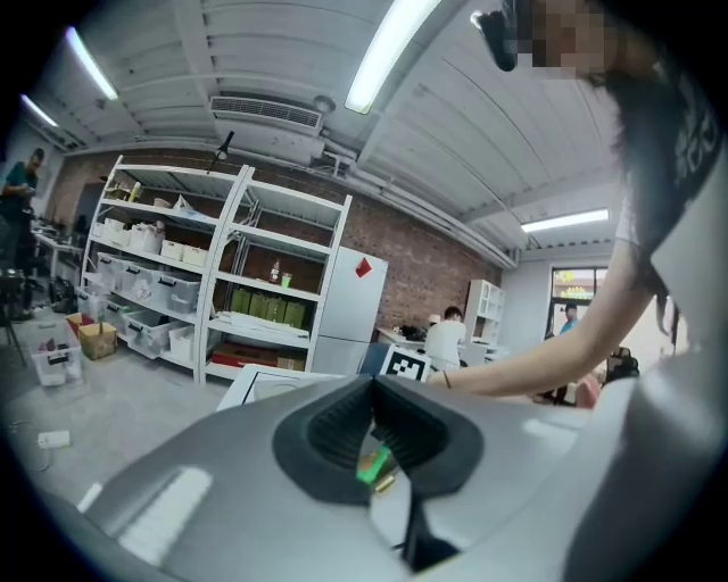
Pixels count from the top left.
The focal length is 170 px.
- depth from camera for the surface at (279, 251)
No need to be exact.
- 1.9 m
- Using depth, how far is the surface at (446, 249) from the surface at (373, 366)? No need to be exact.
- 2.5 m
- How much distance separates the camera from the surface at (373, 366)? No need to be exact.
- 1.0 m
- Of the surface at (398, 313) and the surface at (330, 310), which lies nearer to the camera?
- the surface at (330, 310)
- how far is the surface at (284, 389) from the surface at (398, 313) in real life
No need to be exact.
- 2.2 m
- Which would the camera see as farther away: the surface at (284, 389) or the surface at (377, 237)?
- the surface at (377, 237)
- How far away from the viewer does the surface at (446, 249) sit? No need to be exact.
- 2.8 m
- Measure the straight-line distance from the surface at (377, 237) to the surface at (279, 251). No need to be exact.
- 1.3 m
